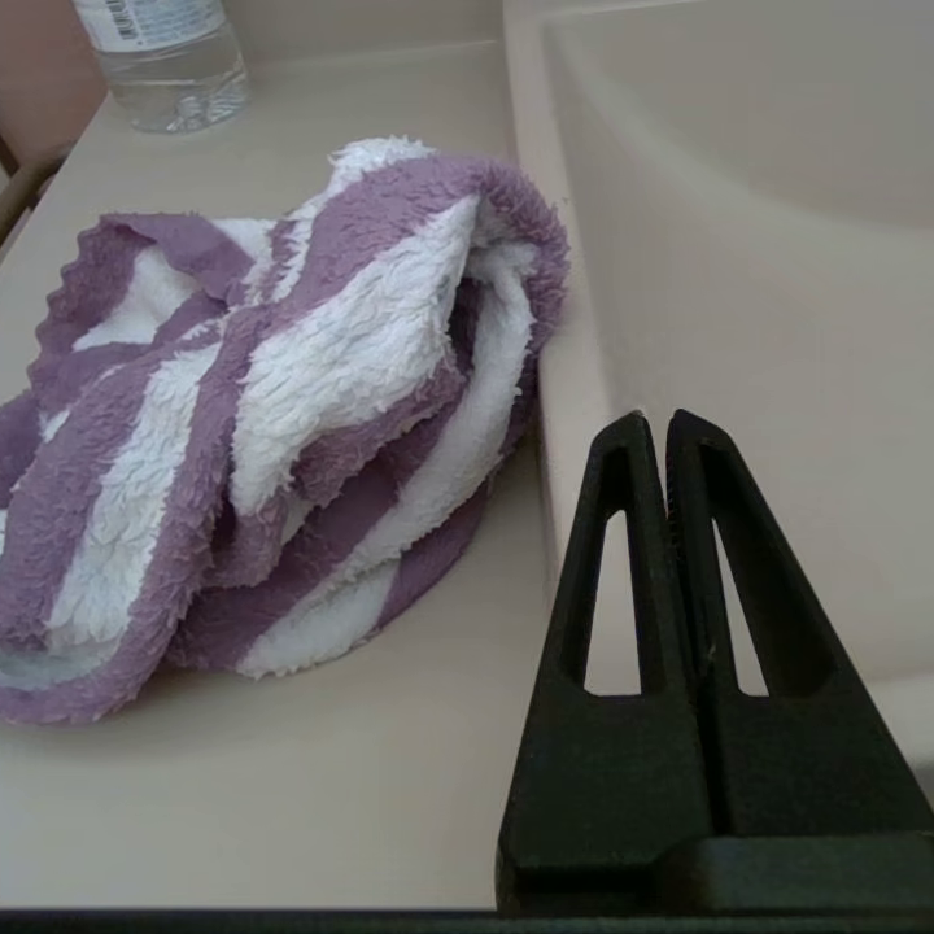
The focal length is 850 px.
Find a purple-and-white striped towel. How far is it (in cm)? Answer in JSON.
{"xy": [273, 415], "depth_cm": 15.2}
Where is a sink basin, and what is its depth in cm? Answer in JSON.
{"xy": [920, 428], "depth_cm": 32.0}
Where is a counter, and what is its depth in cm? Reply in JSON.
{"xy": [142, 803], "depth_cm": 19.3}
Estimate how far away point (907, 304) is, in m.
0.374
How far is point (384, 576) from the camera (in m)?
0.216
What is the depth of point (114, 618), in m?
0.183
